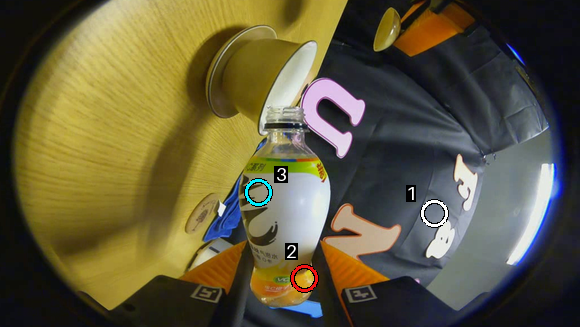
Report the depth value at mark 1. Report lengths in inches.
25.8
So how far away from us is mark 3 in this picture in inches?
3.8
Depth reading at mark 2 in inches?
4.5
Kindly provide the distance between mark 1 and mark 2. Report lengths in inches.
36.3
